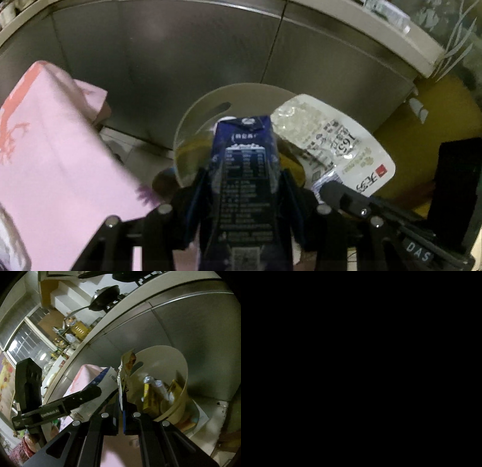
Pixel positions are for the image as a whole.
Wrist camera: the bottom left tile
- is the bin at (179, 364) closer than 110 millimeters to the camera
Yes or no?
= no
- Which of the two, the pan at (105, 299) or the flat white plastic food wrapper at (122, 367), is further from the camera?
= pan
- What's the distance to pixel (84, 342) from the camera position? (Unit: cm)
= 79.0
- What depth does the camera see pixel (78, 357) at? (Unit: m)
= 0.806
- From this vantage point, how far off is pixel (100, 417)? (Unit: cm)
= 7.5
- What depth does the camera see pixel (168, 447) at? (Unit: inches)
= 1.7
